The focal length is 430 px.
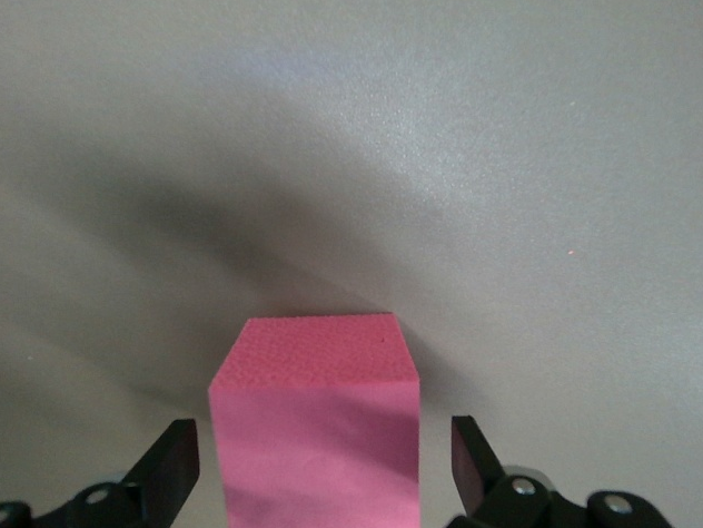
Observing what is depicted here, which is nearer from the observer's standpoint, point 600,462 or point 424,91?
point 424,91

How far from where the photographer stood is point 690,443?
18.8 cm

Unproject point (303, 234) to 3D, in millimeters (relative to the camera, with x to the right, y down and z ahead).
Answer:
(-18, -11, 165)

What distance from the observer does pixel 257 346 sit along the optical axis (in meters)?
0.143

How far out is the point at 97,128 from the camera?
155mm

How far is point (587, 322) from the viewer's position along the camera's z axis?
0.574ft

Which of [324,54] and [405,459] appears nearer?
[405,459]

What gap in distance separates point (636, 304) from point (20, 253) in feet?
0.803

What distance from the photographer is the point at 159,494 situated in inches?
4.66

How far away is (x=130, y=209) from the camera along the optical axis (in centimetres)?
16.1

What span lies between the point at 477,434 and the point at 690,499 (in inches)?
5.64

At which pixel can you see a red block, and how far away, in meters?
(317,426), 0.119 meters

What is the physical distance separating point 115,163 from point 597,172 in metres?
0.180

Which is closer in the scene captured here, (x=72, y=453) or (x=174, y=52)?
(x=174, y=52)

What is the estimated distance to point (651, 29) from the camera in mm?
151

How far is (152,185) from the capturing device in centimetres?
16.0

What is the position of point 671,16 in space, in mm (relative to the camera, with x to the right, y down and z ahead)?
(113, -87, 150)

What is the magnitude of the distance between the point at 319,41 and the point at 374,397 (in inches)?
4.71
